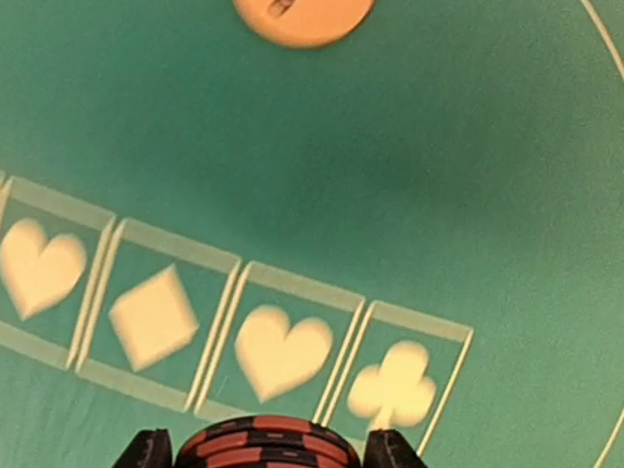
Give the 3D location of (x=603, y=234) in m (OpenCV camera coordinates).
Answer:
(0.122, 0.003, 0.188)

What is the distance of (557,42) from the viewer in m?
0.176

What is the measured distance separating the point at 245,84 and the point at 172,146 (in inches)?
1.27

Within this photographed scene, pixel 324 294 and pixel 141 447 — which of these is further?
pixel 324 294

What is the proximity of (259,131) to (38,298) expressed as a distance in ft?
0.323

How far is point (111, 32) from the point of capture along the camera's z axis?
0.154 m

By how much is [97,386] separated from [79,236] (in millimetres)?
56

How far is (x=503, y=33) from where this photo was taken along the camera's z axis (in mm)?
173

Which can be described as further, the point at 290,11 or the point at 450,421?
the point at 450,421

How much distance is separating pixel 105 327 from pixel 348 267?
87mm

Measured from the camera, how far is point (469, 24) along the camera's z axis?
17.1cm

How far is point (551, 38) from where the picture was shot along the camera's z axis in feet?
0.576

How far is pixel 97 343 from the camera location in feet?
0.544

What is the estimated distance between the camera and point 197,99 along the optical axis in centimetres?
16.1

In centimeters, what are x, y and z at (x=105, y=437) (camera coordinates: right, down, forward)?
(-7.6, 7.9, 17.0)

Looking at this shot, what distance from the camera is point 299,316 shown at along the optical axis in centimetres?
17.4

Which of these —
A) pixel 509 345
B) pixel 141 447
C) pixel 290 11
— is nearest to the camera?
pixel 141 447

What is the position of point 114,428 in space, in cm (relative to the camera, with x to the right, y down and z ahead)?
(-7.2, 7.4, 17.0)

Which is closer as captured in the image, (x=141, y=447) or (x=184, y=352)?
(x=141, y=447)

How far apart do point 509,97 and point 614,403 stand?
14.7cm

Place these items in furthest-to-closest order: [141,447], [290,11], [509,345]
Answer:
[509,345], [290,11], [141,447]

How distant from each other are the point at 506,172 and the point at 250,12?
0.356 feet

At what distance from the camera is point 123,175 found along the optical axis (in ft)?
0.527
